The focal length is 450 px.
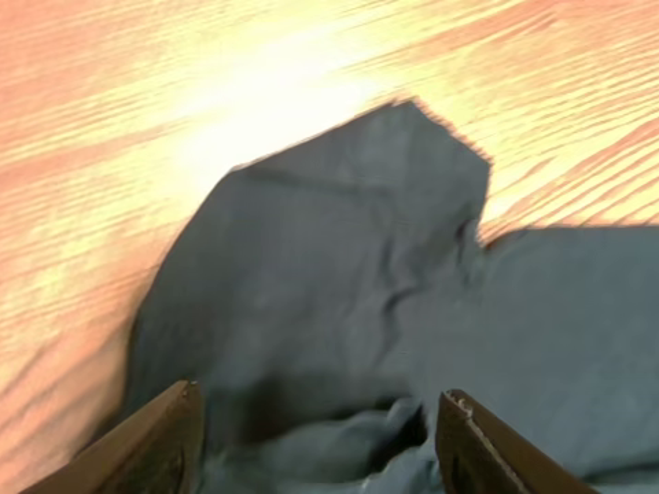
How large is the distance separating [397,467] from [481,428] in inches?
8.03

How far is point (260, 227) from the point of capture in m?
0.247

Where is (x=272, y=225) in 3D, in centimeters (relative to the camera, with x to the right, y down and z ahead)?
(-3.2, -1.2, 24.8)

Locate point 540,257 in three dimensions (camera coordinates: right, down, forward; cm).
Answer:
(13.1, 0.6, 27.9)

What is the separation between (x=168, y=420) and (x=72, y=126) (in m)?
0.210

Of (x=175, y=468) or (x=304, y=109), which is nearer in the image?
(x=175, y=468)

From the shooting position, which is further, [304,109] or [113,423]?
[304,109]

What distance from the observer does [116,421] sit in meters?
0.226

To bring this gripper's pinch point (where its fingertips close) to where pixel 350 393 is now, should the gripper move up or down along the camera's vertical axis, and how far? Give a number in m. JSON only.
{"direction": "down", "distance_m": 0.048}

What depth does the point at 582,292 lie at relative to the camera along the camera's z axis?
28.4 cm

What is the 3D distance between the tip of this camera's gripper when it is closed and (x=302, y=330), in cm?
15.4

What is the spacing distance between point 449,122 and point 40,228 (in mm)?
236

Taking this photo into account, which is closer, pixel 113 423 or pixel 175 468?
pixel 175 468

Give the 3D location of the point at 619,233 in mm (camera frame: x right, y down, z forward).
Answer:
(189, -8, 291)

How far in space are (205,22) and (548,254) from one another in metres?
0.247

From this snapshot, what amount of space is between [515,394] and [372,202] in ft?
0.476

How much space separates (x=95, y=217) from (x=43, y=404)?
9.8 centimetres

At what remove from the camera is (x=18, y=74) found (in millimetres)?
227

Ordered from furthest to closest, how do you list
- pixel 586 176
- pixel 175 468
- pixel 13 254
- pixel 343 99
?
pixel 586 176
pixel 343 99
pixel 13 254
pixel 175 468

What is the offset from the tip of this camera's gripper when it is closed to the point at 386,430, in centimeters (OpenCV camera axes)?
(3.5, 7.0, 15.8)

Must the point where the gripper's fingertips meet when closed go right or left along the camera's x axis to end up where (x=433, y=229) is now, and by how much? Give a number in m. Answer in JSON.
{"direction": "right", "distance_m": 0.064}

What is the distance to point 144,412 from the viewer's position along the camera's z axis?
76mm

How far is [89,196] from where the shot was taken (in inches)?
9.08

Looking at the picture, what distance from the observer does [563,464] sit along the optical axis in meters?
0.274

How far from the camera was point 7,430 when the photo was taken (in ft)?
0.709

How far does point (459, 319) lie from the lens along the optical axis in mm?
266

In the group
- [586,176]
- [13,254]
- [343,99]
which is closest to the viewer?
[13,254]
